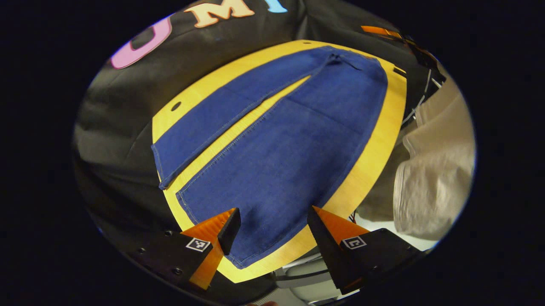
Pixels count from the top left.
Going straight from the yellow table near (374,157) to the jeans near (272,140) covers 0.167 metres.
The distance from the camera to the jeans near (272,140) is 0.217 metres.
Seen from the camera, the yellow table near (374,157) lies at a depth of 0.165 metres.
